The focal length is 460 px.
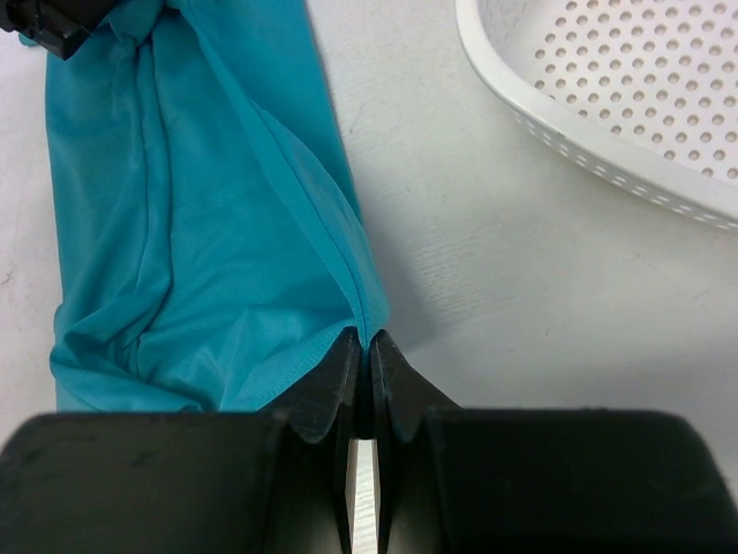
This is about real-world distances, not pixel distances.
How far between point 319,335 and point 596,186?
0.187 meters

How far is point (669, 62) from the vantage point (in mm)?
260

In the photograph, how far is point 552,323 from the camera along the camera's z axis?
0.849 feet

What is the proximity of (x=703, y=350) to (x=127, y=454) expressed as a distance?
285mm

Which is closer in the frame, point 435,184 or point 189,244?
point 435,184

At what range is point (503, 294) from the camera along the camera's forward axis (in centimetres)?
26.8

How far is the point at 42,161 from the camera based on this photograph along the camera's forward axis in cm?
37.6

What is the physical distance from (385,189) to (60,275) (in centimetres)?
26.1

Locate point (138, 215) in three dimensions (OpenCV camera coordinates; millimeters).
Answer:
(-168, -44, 334)

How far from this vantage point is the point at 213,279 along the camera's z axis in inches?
12.34

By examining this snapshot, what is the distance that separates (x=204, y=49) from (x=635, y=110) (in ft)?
0.964

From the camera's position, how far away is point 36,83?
390 millimetres

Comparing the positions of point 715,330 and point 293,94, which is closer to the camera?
point 715,330

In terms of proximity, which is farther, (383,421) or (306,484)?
(383,421)

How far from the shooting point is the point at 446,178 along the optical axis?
11.30 inches

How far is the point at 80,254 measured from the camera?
339 millimetres

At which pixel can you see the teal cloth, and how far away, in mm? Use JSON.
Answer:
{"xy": [196, 232], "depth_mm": 325}

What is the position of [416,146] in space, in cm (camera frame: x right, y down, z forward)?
(3.3, -8.4, 29.5)
